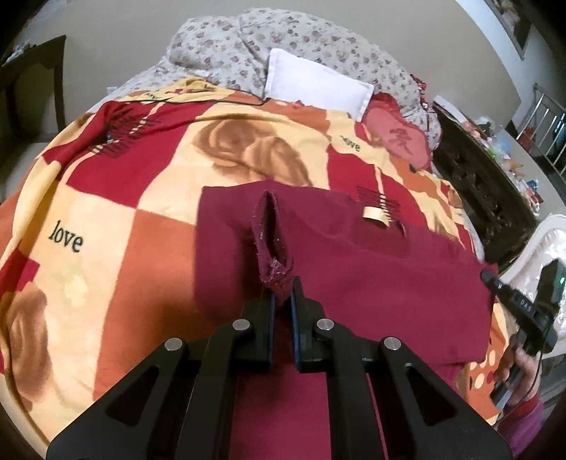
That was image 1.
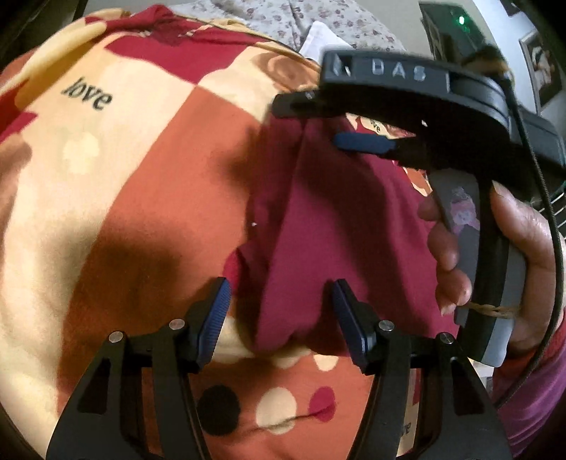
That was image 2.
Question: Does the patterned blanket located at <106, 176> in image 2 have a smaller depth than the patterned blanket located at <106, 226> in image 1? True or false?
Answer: True.

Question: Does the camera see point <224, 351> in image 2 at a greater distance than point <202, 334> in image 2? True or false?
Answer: True.

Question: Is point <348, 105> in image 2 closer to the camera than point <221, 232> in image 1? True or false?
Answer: True.

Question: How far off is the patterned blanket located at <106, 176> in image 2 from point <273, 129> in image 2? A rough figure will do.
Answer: 12 cm.

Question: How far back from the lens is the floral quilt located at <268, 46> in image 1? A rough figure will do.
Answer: 58 cm.

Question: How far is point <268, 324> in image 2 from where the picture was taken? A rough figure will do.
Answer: 11 cm.

